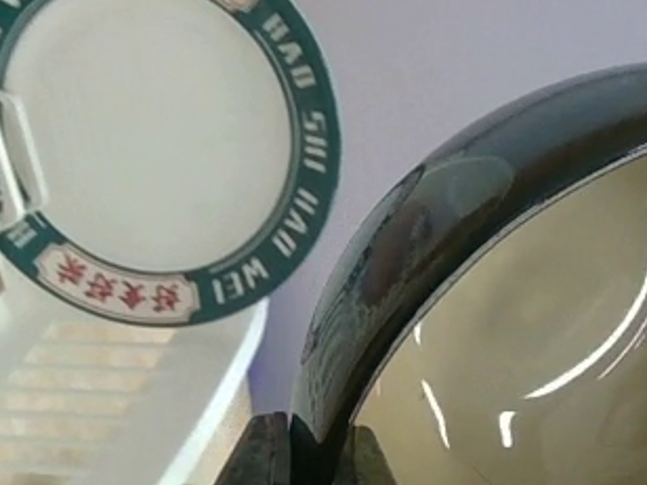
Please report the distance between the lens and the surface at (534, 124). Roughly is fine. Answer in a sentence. The surface at (534, 124) lies at roughly 0.12 metres from the camera.
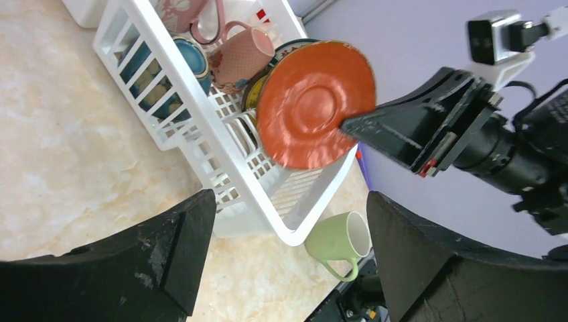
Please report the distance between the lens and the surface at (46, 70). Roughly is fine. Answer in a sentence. The surface at (46, 70) lies at roughly 0.32 metres from the camera.
